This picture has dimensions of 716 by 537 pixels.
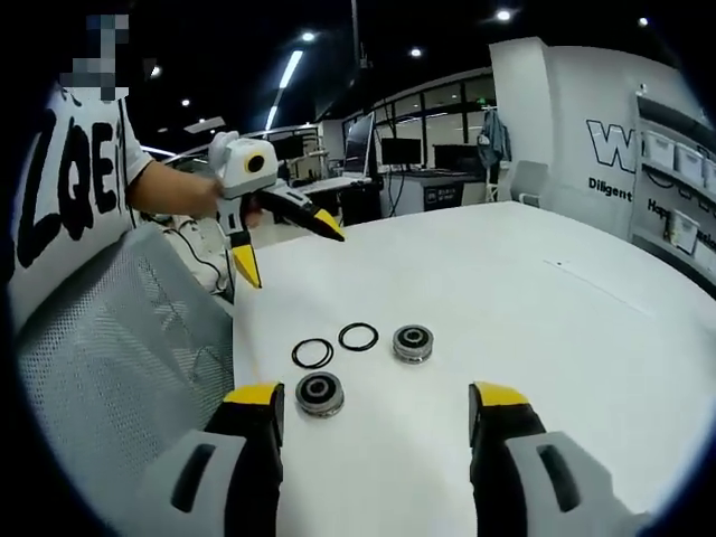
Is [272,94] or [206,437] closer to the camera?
[206,437]

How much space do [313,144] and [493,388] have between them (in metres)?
4.985

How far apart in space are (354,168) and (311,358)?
30.32 inches

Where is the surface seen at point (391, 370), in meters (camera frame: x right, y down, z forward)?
(0.022, 0.095, 0.220)

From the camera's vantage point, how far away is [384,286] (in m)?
0.364

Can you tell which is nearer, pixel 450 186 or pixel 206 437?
pixel 206 437

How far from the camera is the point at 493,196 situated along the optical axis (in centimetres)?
207.5

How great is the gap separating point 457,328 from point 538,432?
0.193m

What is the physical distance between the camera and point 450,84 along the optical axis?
260.3 centimetres

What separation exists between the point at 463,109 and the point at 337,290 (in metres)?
3.671

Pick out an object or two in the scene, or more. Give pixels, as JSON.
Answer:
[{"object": "single ring", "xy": [359, 336]}]

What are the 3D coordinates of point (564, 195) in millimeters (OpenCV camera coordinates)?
(1167, -476, 994)

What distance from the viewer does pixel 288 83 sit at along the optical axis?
8.161 feet

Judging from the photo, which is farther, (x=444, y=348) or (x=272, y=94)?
(x=272, y=94)

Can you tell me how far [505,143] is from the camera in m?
1.740

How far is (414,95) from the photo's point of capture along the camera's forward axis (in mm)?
3261

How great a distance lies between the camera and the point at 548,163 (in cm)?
152.7

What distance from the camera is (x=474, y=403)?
124 millimetres
